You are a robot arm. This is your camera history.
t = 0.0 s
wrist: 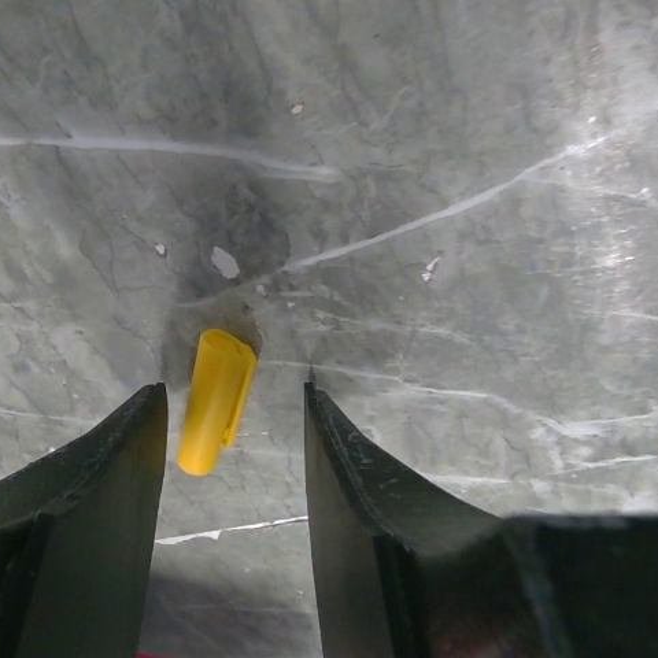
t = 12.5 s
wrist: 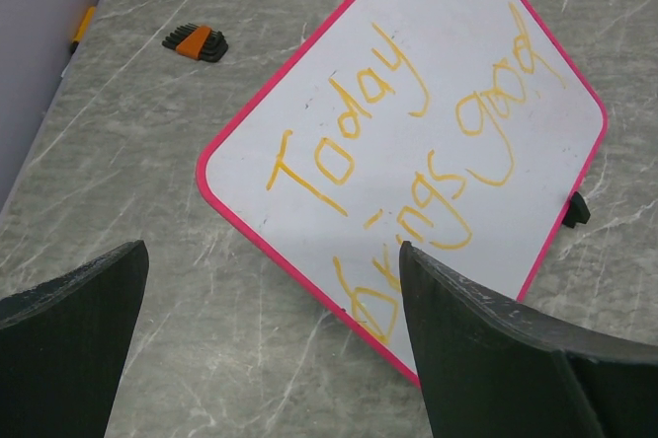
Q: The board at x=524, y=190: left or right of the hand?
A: right
